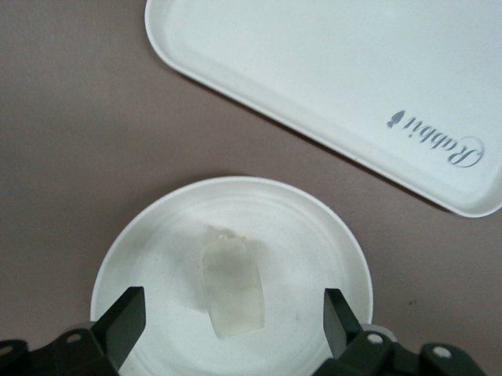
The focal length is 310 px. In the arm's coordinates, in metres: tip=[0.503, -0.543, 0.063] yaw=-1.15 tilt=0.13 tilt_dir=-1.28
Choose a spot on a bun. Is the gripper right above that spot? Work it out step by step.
Bun: at (231, 286)
Where the gripper would land: (229, 268)
Offset right in the picture: about 0.001 m
Offset up in the picture: about -0.012 m
Picture right, in the arm's axes = (cos(yaw), sin(yaw)) = (cos(-1.15), sin(-1.15)) = (0.408, -0.913)
Picture up, in the arm's axes = (-sin(yaw), cos(yaw)) = (0.913, 0.408)
Move = offset right * picture right + offset up * picture up = 0.001 * (0.408, -0.913) + (-0.012) * (0.913, 0.408) = (-0.011, -0.006) m
Goal = tip + move = (0.503, -0.543) + (-0.011, -0.006) = (0.492, -0.549) m
Distance to move = sqrt((-0.011)^2 + (-0.006)^2) = 0.013 m
Lined up (within 0.02 m)? 0.013 < 0.02, so yes
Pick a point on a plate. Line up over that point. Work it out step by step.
Plate: at (305, 235)
Where the gripper would land: (229, 268)
Offset right in the picture: about 0.057 m
Offset up in the picture: about 0.022 m
Picture right, in the arm's axes = (cos(yaw), sin(yaw)) = (cos(-1.15), sin(-1.15)) = (0.408, -0.913)
Picture up, in the arm's axes = (-sin(yaw), cos(yaw)) = (0.913, 0.408)
Move = offset right * picture right + offset up * picture up = 0.057 * (0.408, -0.913) + 0.022 * (0.913, 0.408) = (0.043, -0.043) m
Goal = tip + move = (0.503, -0.543) + (0.043, -0.043) = (0.546, -0.586) m
Distance to move = sqrt(0.043^2 + (-0.043)^2) = 0.061 m
Already lined up (within 0.02 m)? 0.061 >= 0.02, so no
